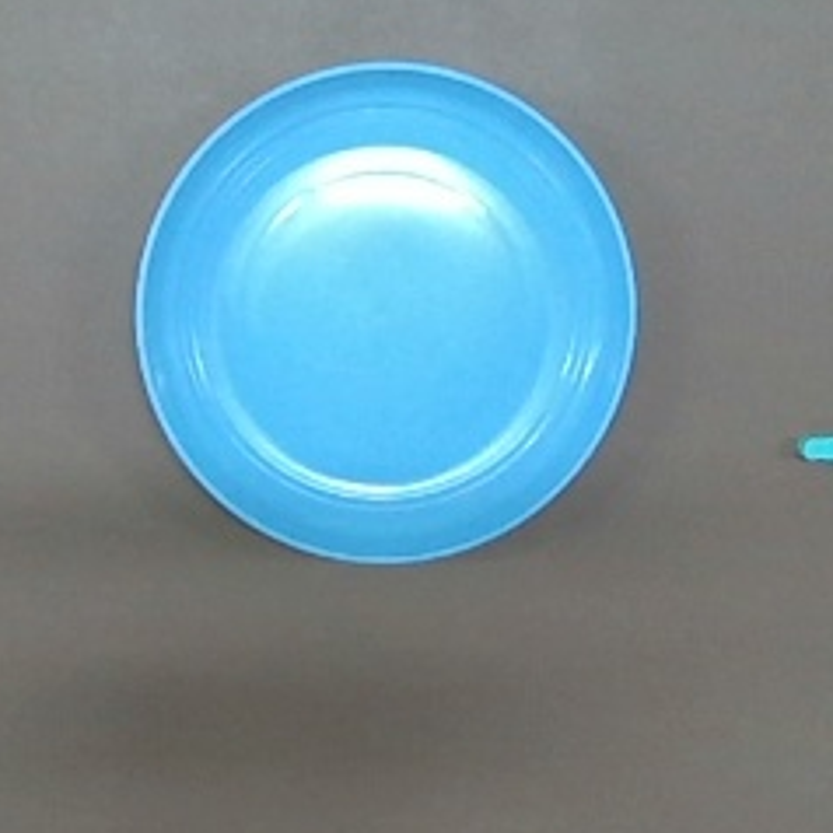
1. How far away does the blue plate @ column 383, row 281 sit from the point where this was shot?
It's 54.7 cm away.
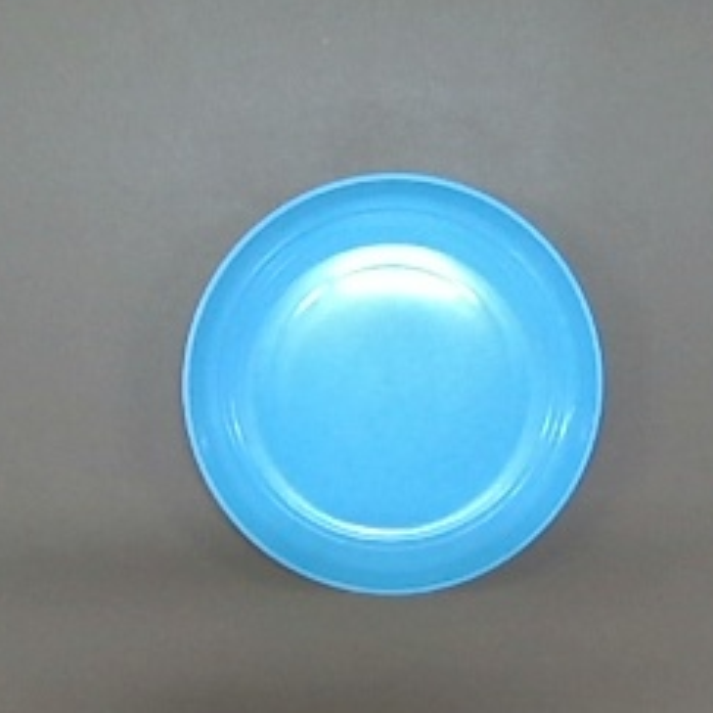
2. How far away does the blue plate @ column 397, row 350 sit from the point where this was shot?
It's 54.6 cm away.
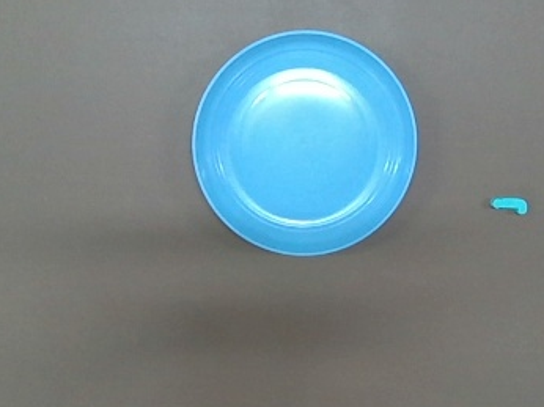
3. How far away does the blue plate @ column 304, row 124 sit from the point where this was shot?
It's 54.6 cm away.
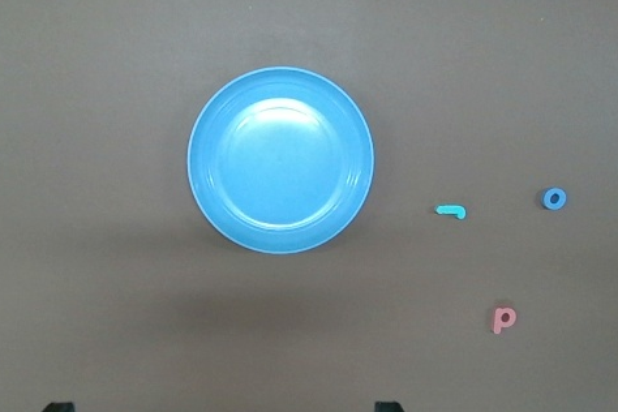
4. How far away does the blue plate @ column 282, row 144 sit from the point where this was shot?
It's 54.6 cm away.
